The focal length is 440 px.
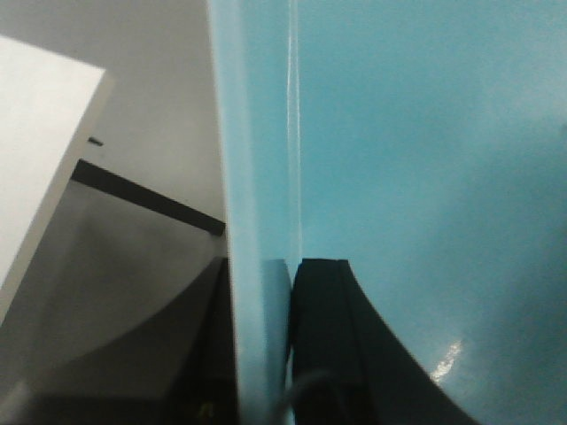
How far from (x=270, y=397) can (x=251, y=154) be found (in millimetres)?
45

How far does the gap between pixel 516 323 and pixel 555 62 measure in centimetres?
10.4

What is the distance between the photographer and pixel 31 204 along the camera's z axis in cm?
38.5

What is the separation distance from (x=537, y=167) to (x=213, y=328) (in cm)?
15.6

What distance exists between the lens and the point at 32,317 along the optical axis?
1081 millimetres

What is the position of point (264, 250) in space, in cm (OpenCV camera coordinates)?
(-0.2, 1.1, 8.6)

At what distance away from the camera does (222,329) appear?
0.082m

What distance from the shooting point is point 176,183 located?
4.067 ft

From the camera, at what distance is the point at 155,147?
1.272 meters

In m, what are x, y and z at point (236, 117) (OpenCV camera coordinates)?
(-0.007, -0.015, 0.084)

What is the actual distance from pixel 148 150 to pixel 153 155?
2.5cm

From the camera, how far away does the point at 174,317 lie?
0.080 m

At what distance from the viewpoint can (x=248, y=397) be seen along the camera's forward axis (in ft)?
0.236

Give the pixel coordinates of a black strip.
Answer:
(146, 197)

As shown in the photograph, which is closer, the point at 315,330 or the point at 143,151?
the point at 315,330

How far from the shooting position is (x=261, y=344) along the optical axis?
7.3 centimetres

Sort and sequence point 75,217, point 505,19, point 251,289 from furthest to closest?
point 75,217 → point 505,19 → point 251,289

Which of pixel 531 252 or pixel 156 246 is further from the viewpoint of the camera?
pixel 156 246
